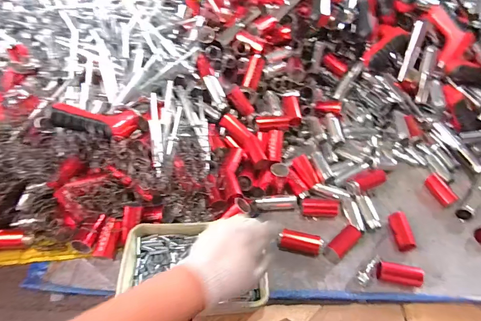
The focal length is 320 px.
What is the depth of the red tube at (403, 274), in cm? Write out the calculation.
Opposite edges: (376, 270), (424, 279)
True size ≈ 7.3 cm
Size in pixels = √((424 - 376)² + (279 - 270)²) = 49 px
Distance = focal length · true size / size in pixels = 320 · 7.3 / 49 = 47.7 cm
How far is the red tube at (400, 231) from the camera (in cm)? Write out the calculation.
Opposite edges: (394, 212), (409, 251)
True size ≈ 6.9 cm
Size in pixels = √((409 - 394)² + (251 - 212)²) = 42 px
Distance = focal length · true size / size in pixels = 320 · 6.9 / 42 = 52.6 cm
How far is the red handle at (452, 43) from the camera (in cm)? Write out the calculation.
Opposite edges: (435, 5), (451, 71)
True size ≈ 14.6 cm
Size in pixels = √((451 - 435)² + (71 - 5)²) = 68 px
Distance = focal length · true size / size in pixels = 320 · 14.6 / 68 = 68.7 cm
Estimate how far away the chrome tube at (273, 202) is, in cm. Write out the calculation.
Opposite edges: (254, 205), (298, 201)
True size ≈ 7.8 cm
Size in pixels = √((298 - 254)² + (205 - 201)²) = 44 px
Distance = focal length · true size / size in pixels = 320 · 7.8 / 44 = 56.7 cm
